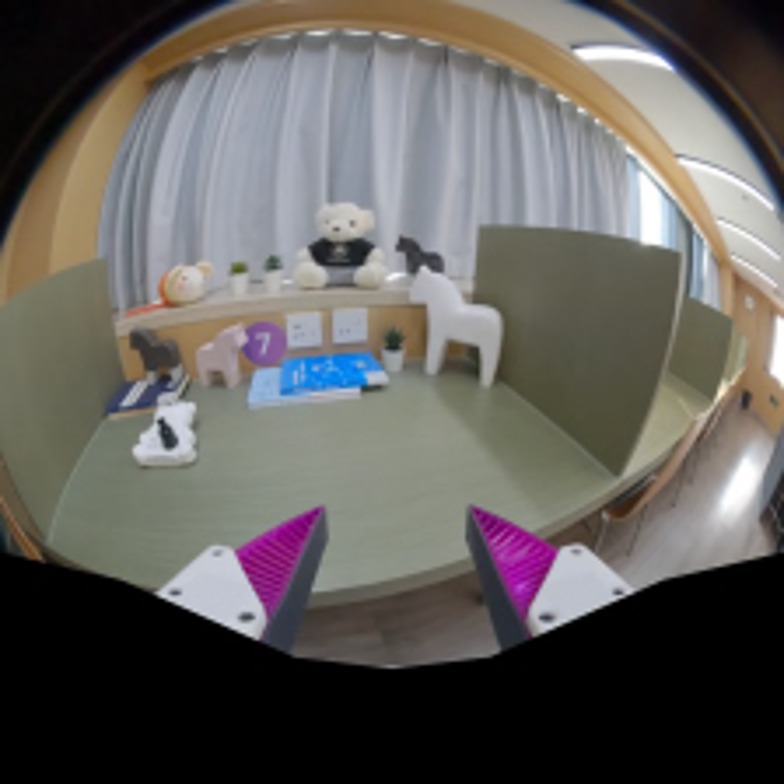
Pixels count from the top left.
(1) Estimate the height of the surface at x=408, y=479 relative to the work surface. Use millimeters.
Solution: Its height is 0 mm.
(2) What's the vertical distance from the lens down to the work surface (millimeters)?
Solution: The camera is at 320 mm.
